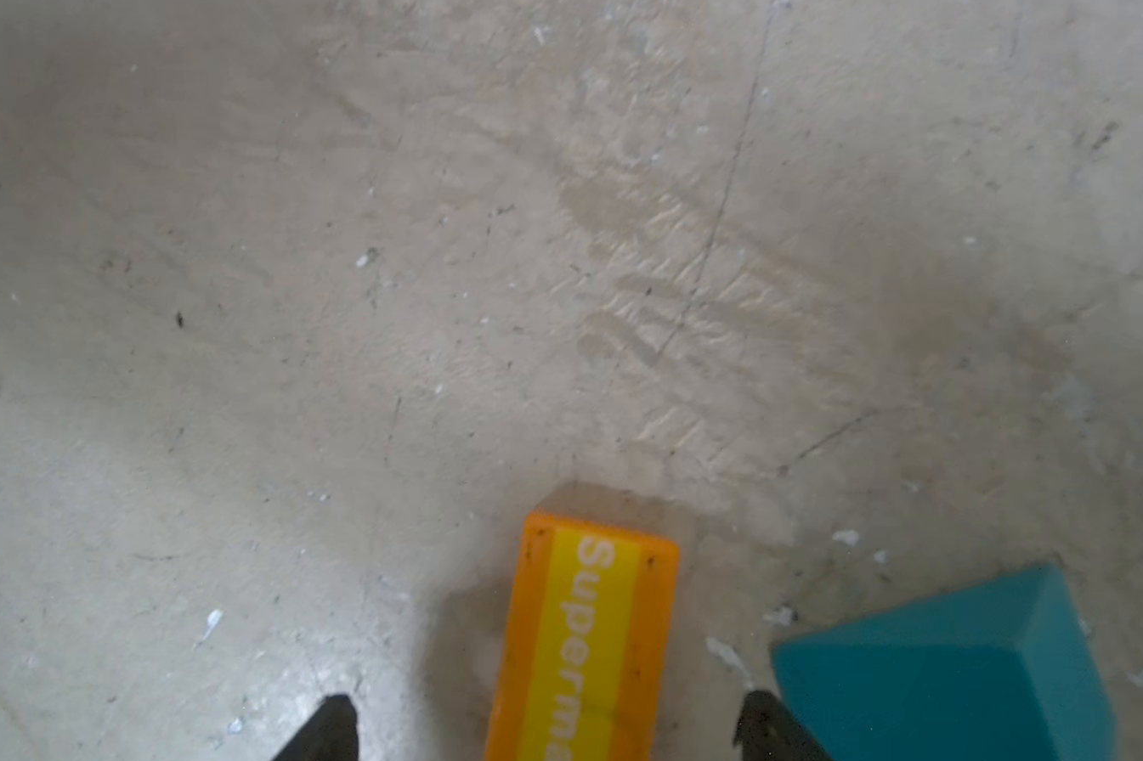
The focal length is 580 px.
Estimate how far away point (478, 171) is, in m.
0.127
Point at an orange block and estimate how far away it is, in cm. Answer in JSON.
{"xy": [574, 708], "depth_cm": 10.0}
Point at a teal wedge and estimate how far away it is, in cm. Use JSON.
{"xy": [965, 716], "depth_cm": 9.0}
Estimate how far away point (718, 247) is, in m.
0.122
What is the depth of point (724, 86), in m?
0.126
